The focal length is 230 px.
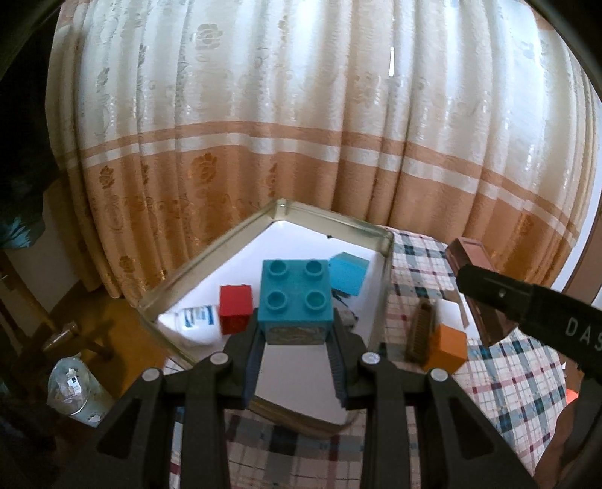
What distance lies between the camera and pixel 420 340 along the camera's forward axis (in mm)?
215

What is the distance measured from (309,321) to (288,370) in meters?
0.12

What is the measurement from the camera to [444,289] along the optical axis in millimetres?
309

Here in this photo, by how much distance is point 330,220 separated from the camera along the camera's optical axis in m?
0.36

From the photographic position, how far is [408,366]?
203mm

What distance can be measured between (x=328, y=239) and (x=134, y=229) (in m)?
0.69

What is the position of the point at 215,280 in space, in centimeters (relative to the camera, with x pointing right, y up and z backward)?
(-9.4, -2.8, -26.1)

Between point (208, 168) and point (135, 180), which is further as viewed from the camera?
point (135, 180)

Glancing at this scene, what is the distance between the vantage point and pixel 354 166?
443 millimetres

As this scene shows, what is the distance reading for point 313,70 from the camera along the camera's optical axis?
0.37 metres

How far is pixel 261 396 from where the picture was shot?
165 millimetres

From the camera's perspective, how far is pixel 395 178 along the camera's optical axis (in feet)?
1.39

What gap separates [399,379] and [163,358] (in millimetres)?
937

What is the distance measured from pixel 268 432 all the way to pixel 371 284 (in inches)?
8.61

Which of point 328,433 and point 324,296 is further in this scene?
point 328,433

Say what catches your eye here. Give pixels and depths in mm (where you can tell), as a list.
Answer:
- white tube (196,320): 176 mm
- orange block (446,348): 178 mm
- clear bag (72,388)
- open metal tin (388,240)
- red block (235,309): 200 mm
- teal studded brick (295,299): 95 mm

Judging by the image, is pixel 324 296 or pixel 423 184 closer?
pixel 324 296

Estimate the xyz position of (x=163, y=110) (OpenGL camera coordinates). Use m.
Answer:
(-0.334, 0.374, -0.425)
